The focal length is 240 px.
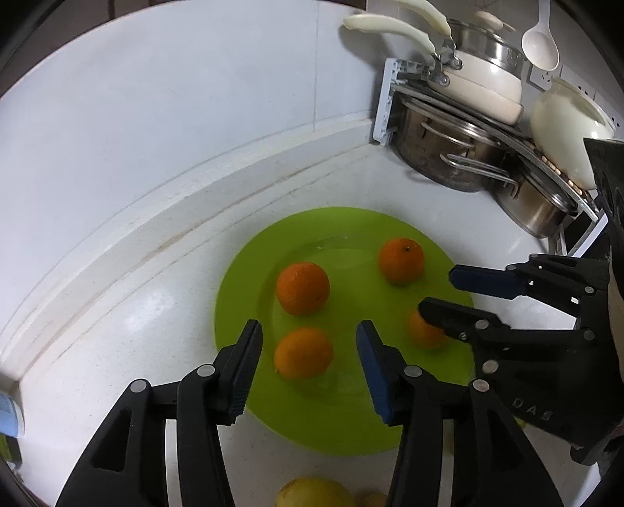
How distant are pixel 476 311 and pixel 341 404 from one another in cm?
10.7

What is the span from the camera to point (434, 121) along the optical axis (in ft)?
0.832

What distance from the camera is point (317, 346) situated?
4.75 inches

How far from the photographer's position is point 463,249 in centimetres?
24.6

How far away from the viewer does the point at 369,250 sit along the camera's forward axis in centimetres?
22.9

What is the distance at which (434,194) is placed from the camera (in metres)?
0.305

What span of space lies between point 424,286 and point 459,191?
0.226 m

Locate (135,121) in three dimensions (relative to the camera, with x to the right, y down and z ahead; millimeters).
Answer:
(-152, -125, 139)

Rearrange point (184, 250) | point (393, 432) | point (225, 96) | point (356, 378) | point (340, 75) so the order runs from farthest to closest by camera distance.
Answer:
point (340, 75) > point (184, 250) > point (225, 96) > point (356, 378) > point (393, 432)

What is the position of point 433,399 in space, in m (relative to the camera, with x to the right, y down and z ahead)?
(0.038, 0.041, 0.059)

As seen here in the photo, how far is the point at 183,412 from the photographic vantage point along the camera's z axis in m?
0.052

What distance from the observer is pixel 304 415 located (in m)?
0.136

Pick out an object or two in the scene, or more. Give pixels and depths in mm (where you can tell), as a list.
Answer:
- bench (117,351): 161 mm
- white countertop (129,320): 182 mm
- green plate (238,296): 184 mm
- yellow fruit (312,493)

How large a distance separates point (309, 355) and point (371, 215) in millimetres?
168

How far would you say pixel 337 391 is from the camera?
15.4 centimetres

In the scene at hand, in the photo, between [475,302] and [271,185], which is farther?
[271,185]

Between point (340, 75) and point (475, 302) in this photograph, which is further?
point (340, 75)

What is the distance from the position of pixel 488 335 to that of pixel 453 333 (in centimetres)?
2.6
